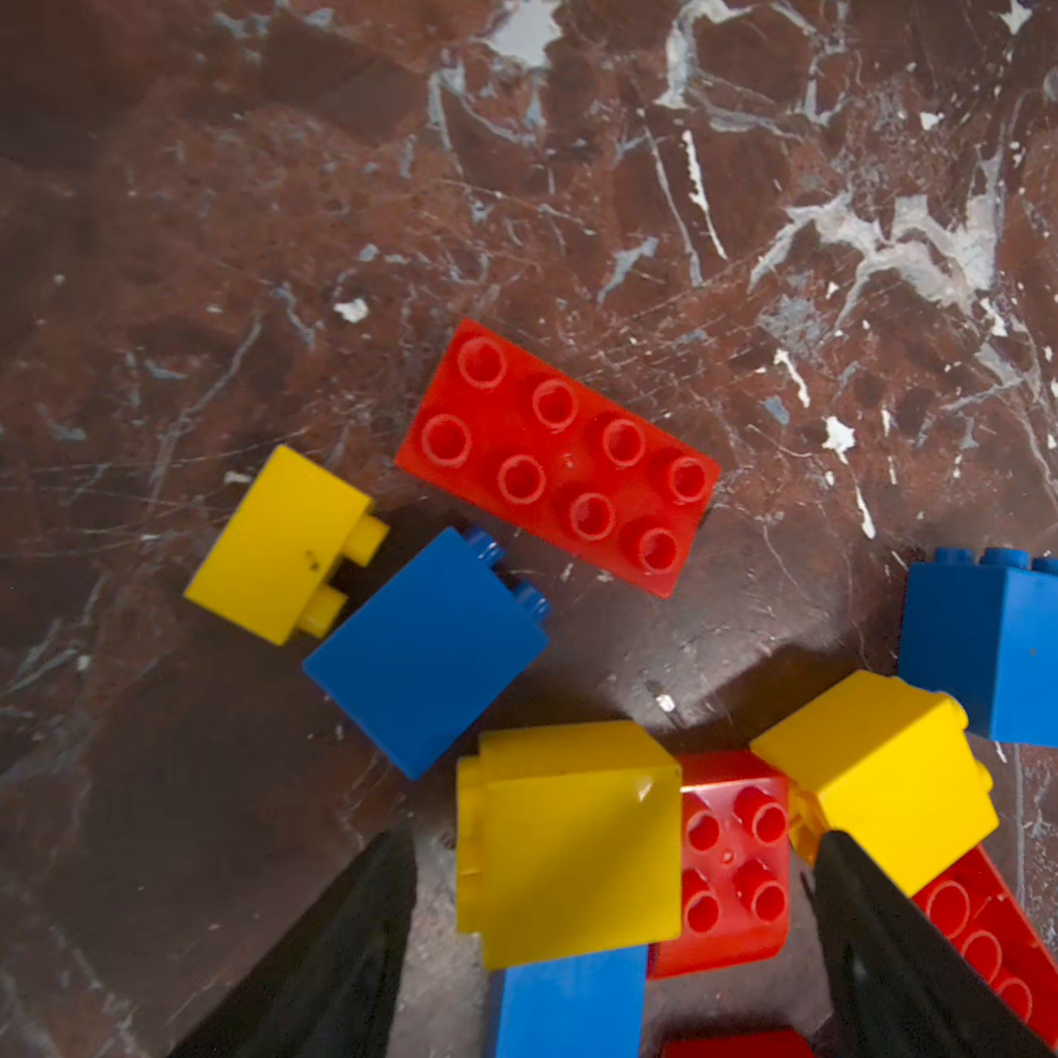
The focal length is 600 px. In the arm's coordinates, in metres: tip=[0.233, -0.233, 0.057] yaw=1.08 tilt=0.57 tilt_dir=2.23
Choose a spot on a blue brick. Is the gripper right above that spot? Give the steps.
Blue brick: pixel (443, 637)
Where the gripper would land: (579, 814)
Gap right in the picture ≈ -0.025 m
Gap up in the picture ≈ 0.031 m
Picture right, in the arm's axes = (cos(yaw), sin(yaw)) = (cos(1.08), sin(1.08)) = (0.471, 0.882)
Picture up, in the arm's axes = (-sin(yaw), cos(yaw)) = (-0.882, 0.471)
Move = gap right × picture right + gap up × picture up = -0.025 × (0.471, 0.882) + 0.031 × (-0.882, 0.471) = (-0.039, -0.007) m
Target = tip + move = (0.233, -0.233) + (-0.039, -0.007) = (0.194, -0.240) m
Length of the move = √((-0.039)² + (-0.007)²) = 0.040 m
Lined up (within 0.02 m)? 0.040 ≥ 0.02, so no
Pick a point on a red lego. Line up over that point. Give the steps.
Red lego: pixel (513, 438)
Where the gripper would land: (579, 814)
Gap right in the picture ≈ -0.011 m
Gap up in the picture ≈ 0.070 m
Picture right, in the arm's axes = (cos(yaw), sin(yaw)) = (cos(1.08), sin(1.08)) = (0.471, 0.882)
Picture up, in the arm's axes = (-sin(yaw), cos(yaw)) = (-0.882, 0.471)
Move = gap right × picture right + gap up × picture up = -0.011 × (0.471, 0.882) + 0.070 × (-0.882, 0.471) = (-0.067, 0.023) m
Target = tip + move = (0.233, -0.233) + (-0.067, 0.023) = (0.166, -0.210) m
Length of the move = √((-0.067)² + 0.023²) = 0.071 m
Already lined up (within 0.02 m)? 0.071 ≥ 0.02, so no
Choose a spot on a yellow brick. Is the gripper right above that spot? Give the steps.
Yellow brick: pixel (877, 762)
Where the gripper would land: (579, 814)
Gap right in the picture ≈ 0.067 m
Gap up in the picture ≈ 0.004 m
Picture right, in the arm's axes = (cos(yaw), sin(yaw)) = (cos(1.08), sin(1.08)) = (0.471, 0.882)
Picture up, in the arm's axes = (-sin(yaw), cos(yaw)) = (-0.882, 0.471)
Move = gap right × picture right + gap up × picture up = 0.067 × (0.471, 0.882) + 0.004 × (-0.882, 0.471) = (0.028, 0.061) m
Target = tip + move = (0.233, -0.233) + (0.028, 0.061) = (0.261, -0.172) m
Length of the move = √(0.028² + 0.061²) = 0.067 m
Lined up (within 0.02 m)? 0.067 ≥ 0.02, so no
